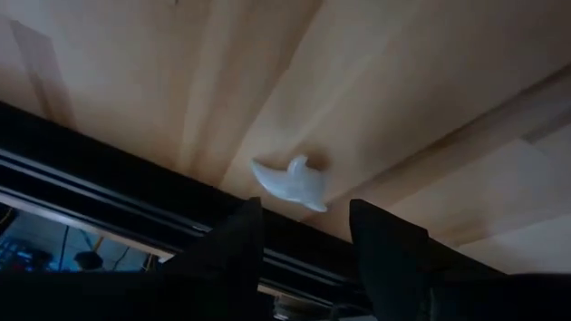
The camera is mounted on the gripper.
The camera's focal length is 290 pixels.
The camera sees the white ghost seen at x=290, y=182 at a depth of 0.118 m.
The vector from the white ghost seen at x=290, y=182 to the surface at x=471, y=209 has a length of 0.072 m.
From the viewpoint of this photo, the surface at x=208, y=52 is 0.084 m away.
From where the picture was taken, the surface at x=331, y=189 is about 0.126 m away.
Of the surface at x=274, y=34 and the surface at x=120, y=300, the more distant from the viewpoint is the surface at x=274, y=34.
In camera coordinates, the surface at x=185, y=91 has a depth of 0.099 m.
